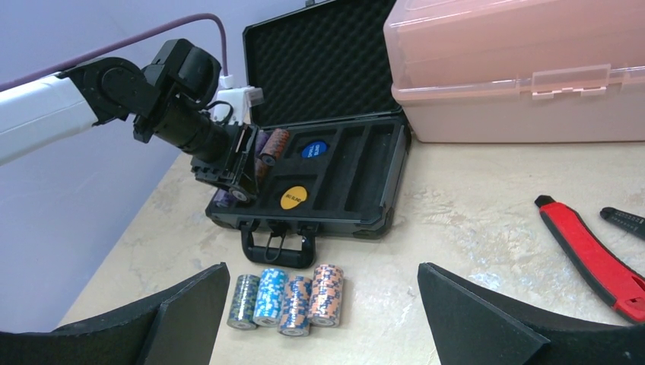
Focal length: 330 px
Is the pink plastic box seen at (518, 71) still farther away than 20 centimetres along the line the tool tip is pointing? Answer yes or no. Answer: Yes
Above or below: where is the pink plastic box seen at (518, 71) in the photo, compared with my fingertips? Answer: Above
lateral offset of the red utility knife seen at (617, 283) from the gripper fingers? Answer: Right 27.5 centimetres
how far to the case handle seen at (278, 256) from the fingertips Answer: 36.1 centimetres
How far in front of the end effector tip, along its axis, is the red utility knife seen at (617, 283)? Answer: 7.9 centimetres
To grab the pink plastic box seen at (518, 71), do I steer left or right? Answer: Right
